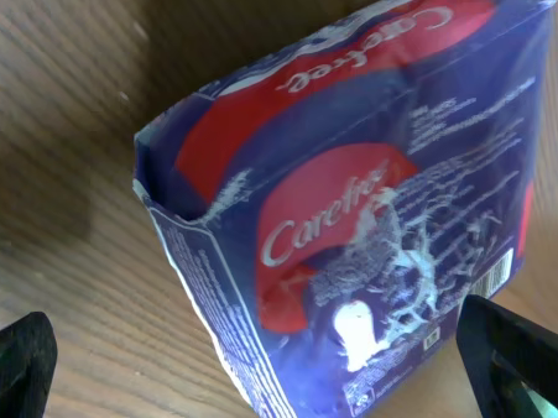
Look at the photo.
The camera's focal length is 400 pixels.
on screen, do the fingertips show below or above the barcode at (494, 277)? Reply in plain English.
The fingertips appear below the barcode at (494, 277) in the photo.
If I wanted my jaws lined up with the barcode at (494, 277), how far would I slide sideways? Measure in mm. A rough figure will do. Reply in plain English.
Something like 88 mm right.
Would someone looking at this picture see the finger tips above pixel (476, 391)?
Yes.
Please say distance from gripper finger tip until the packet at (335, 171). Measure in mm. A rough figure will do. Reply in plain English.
45 mm.
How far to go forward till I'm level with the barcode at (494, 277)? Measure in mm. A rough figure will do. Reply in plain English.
Roughly 45 mm.
